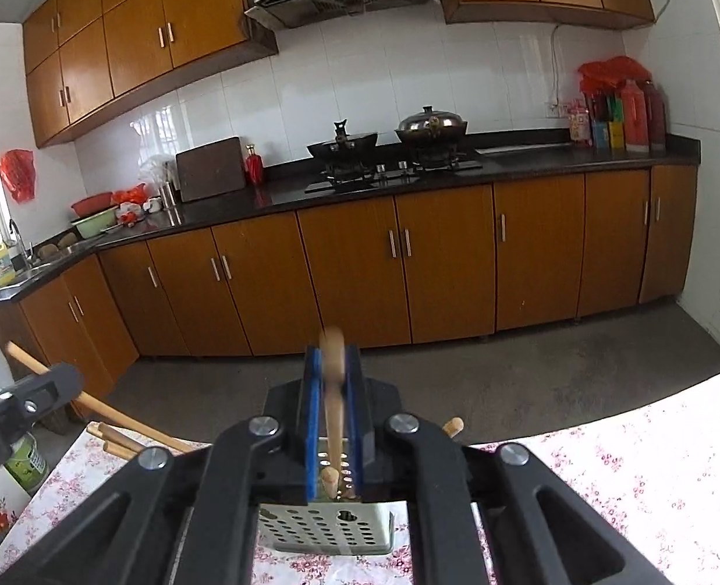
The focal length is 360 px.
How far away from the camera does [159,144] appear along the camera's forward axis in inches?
70.01

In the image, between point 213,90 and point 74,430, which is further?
point 213,90

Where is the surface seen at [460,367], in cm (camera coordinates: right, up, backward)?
(42.5, -31.9, -145.2)

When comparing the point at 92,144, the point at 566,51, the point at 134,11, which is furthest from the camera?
the point at 92,144

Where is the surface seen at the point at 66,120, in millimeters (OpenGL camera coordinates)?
(-1674, 970, -1349)

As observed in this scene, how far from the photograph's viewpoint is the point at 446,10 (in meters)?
1.292

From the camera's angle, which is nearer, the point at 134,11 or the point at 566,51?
the point at 134,11

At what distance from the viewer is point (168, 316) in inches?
64.01

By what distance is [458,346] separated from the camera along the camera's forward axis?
5.193 feet

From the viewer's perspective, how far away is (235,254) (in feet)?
4.686

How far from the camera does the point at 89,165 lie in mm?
1855

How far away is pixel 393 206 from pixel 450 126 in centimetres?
43.2

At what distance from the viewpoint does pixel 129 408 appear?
4.736 ft

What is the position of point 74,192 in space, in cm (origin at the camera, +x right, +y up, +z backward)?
(-197.1, 66.7, -182.2)

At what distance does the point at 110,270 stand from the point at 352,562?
1824 millimetres

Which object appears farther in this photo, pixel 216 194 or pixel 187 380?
pixel 216 194

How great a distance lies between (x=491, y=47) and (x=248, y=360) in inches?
80.97

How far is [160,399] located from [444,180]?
161.4cm

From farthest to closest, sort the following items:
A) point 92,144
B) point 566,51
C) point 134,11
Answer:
point 92,144, point 566,51, point 134,11

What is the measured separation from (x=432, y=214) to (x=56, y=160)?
94.02 inches

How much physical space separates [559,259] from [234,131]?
5.684ft

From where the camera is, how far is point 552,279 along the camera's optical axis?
1380mm

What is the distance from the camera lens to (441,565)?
43 mm
